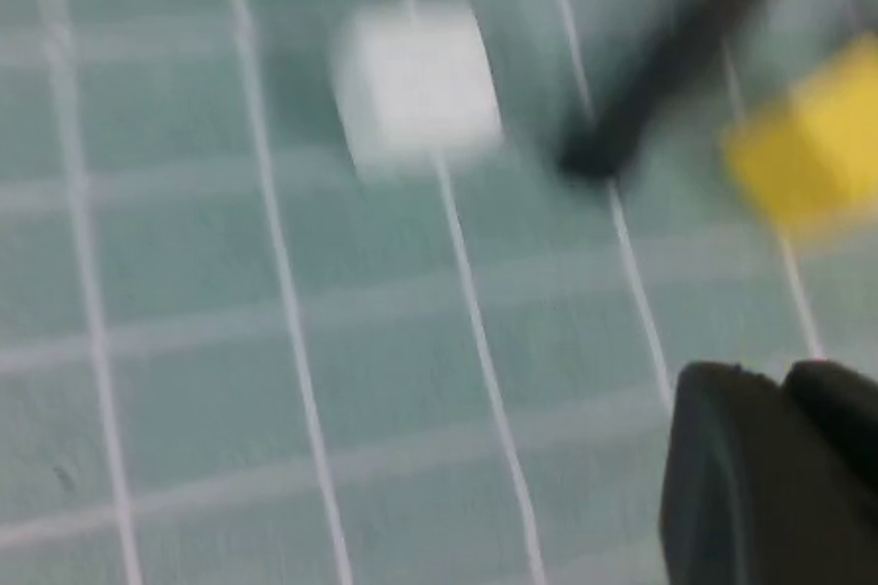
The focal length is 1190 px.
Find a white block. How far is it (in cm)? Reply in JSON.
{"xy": [415, 81], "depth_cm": 31.0}
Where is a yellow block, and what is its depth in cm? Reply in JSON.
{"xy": [833, 134], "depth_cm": 32.4}
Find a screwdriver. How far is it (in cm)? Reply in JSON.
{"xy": [668, 55], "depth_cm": 36.2}
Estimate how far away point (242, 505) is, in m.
0.295
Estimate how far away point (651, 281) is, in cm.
34.0
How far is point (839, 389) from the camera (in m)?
0.103
